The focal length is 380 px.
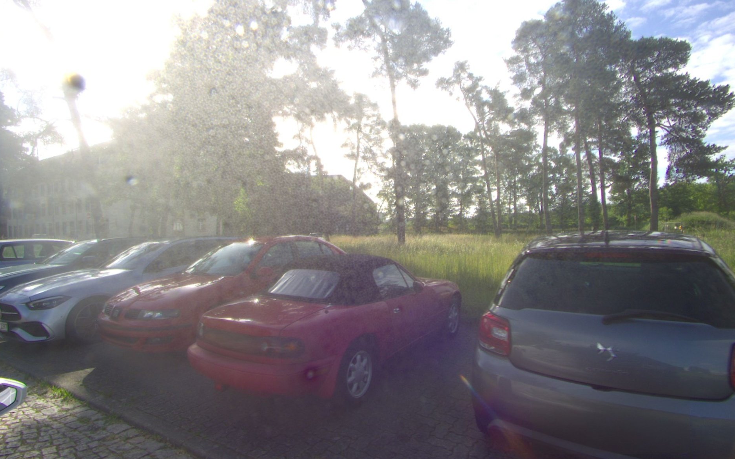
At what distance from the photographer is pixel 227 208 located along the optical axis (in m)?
28.0

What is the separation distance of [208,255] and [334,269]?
3.22 meters

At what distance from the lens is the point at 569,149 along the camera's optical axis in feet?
156

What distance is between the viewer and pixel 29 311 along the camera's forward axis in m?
5.23

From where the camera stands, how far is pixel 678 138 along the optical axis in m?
37.0

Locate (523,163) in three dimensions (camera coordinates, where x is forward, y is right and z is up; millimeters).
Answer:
(53144, 21442, 8796)

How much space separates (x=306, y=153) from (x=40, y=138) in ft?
60.4

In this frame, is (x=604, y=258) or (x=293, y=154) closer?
(x=604, y=258)

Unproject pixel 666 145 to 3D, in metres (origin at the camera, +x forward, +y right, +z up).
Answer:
(38.43, 29.79, 8.05)

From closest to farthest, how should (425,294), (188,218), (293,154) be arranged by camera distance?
(425,294) < (293,154) < (188,218)

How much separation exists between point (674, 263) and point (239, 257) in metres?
6.20

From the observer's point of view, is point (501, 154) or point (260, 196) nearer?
point (260, 196)

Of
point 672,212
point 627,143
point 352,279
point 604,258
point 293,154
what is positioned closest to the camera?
point 604,258

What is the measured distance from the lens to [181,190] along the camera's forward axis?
120 feet

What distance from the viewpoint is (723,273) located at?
2.11 metres

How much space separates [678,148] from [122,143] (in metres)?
51.8

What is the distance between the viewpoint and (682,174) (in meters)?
37.4

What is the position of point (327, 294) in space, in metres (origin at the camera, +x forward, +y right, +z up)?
(4.62, -0.48, -0.76)

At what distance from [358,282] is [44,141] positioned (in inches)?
1092

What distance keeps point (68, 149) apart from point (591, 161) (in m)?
49.6

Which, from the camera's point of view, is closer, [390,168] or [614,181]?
[614,181]

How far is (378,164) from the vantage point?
5627 cm

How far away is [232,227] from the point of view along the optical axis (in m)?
28.0
